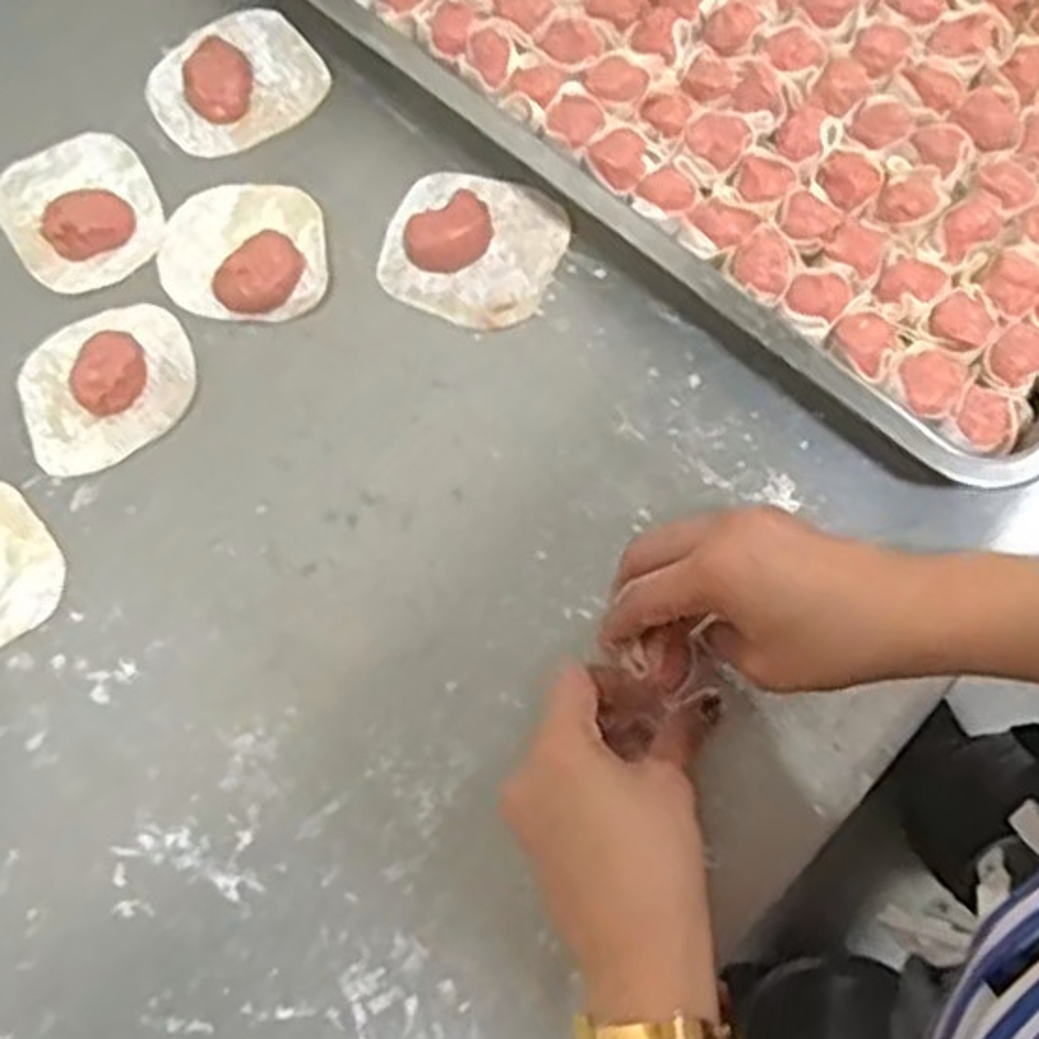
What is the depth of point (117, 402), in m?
0.53
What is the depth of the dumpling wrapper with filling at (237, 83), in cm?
58.8
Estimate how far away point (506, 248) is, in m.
0.55
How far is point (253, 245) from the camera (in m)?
0.56
